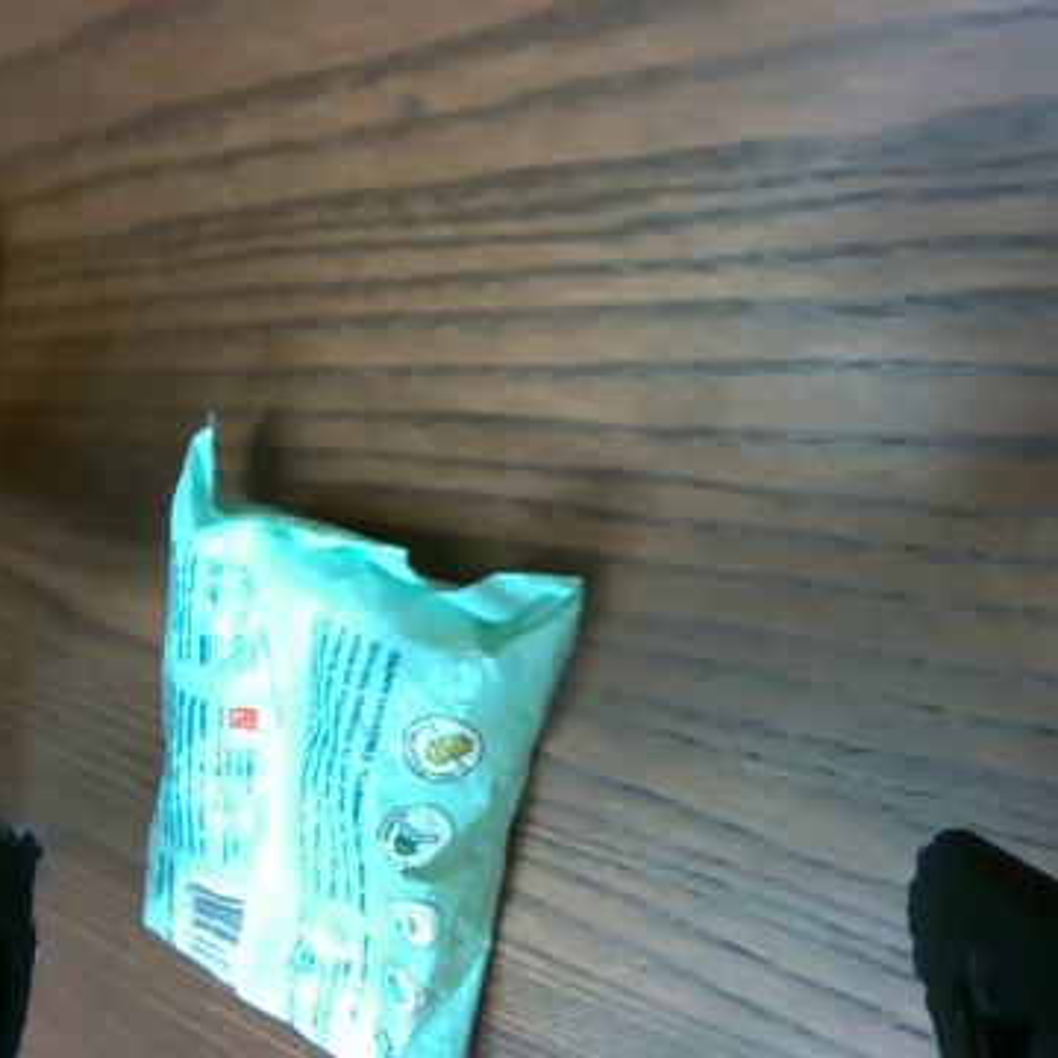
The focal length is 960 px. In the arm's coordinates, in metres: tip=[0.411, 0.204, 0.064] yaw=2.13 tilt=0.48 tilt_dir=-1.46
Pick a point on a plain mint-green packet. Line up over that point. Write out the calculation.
Plain mint-green packet: at (360, 674)
Spot straight below the gripper: (682, 648)
Error right in the image ≈ -0.043 m
Error up in the image ≈ -0.001 m
Image right, in the arm's axes = (cos(yaw), sin(yaw)) = (cos(2.13), sin(2.13)) = (-0.531, 0.848)
Image up, in the arm's axes = (-sin(yaw), cos(yaw)) = (-0.848, -0.531)
Move = error right * image right + error up * image up = -0.043 * (-0.531, 0.848) + (-0.001) * (-0.848, -0.531) = (0.024, -0.036) m
Target = tip + move = (0.411, 0.204) + (0.024, -0.036) = (0.435, 0.168) m
Length of the move = sqrt(0.024^2 + (-0.036)^2) = 0.043 m
Already lined up (within 0.02 m)? 0.043 >= 0.02, so no
